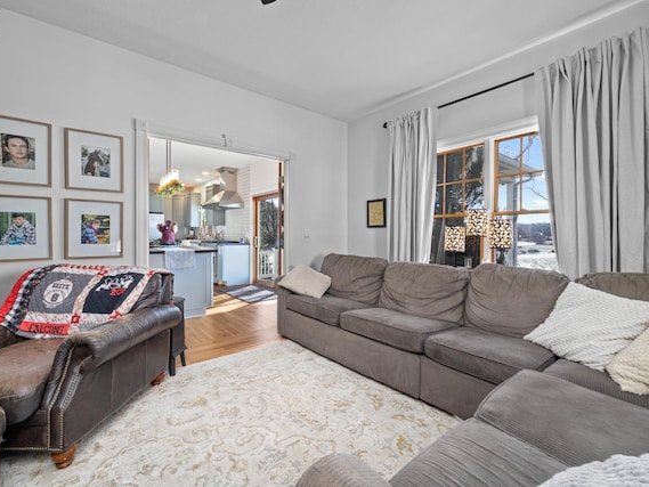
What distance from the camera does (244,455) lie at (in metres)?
1.62

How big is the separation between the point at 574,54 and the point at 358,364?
3.12 metres

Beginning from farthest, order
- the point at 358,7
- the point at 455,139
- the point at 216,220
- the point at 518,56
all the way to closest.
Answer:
1. the point at 216,220
2. the point at 455,139
3. the point at 518,56
4. the point at 358,7

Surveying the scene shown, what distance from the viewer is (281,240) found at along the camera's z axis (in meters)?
4.88

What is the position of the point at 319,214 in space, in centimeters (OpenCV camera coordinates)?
(-7, -42, 453)

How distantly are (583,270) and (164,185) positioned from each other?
5.96 m

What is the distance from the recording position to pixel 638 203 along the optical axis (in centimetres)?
224

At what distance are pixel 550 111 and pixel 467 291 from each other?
1.70m

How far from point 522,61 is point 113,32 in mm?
3690

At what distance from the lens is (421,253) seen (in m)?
3.65

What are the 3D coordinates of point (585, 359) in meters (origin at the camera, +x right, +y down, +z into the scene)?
(1.39, 0.62, 1.67)

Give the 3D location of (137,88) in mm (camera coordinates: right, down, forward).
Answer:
(-1820, -1508, 2993)

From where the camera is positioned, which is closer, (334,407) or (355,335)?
(334,407)

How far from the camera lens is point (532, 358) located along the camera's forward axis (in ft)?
5.67

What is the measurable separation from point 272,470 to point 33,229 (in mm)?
2652

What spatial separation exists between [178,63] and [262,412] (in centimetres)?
334

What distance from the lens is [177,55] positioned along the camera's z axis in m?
3.01

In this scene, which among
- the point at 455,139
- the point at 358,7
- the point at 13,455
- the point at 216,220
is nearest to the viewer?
the point at 13,455

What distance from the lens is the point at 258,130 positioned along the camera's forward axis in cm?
386

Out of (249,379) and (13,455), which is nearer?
(13,455)

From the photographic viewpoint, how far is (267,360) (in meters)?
2.80

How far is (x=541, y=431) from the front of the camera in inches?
41.5

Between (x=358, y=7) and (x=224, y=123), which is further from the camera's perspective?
(x=224, y=123)
